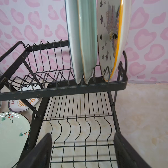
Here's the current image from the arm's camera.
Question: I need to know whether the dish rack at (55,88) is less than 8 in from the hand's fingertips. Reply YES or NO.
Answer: YES.

